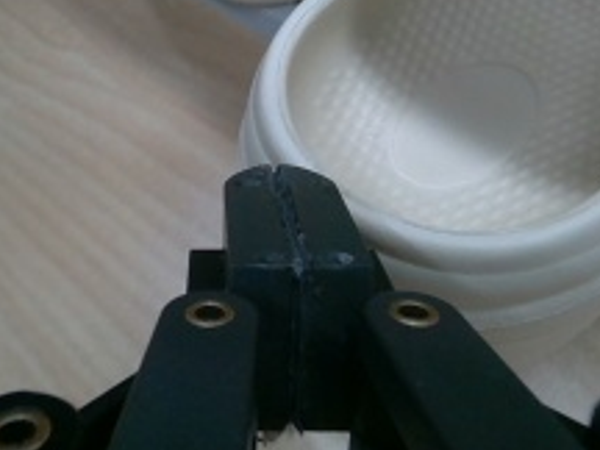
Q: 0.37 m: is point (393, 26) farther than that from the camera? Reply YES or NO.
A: NO
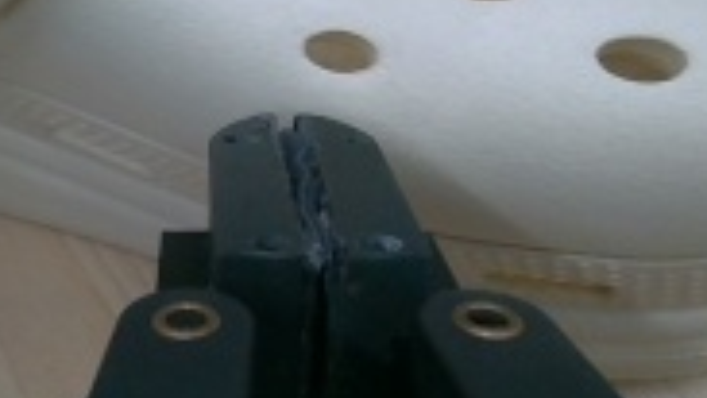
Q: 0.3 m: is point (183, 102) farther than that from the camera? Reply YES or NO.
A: NO
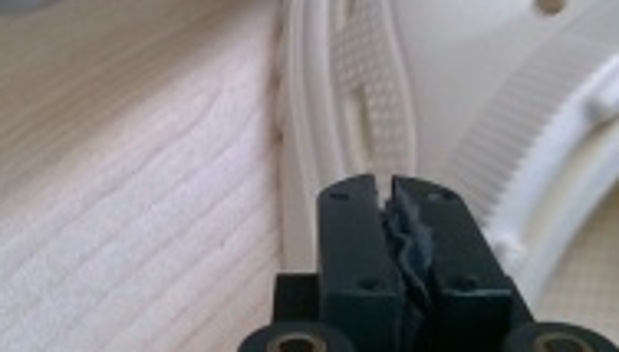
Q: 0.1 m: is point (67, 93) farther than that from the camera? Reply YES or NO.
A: YES
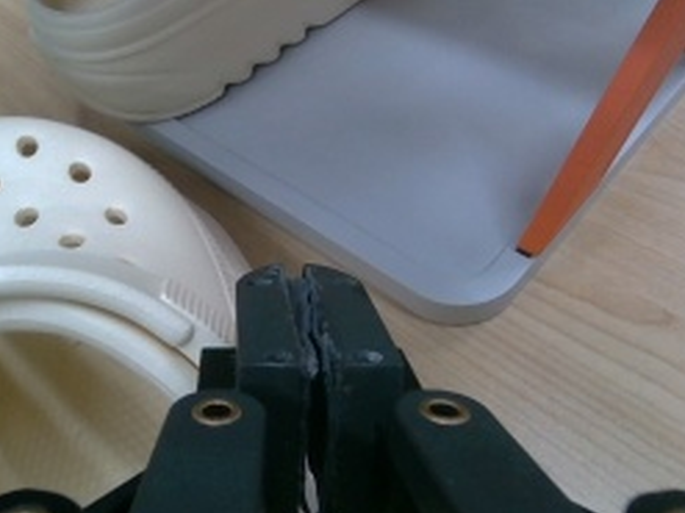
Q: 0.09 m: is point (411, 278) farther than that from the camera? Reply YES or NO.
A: YES
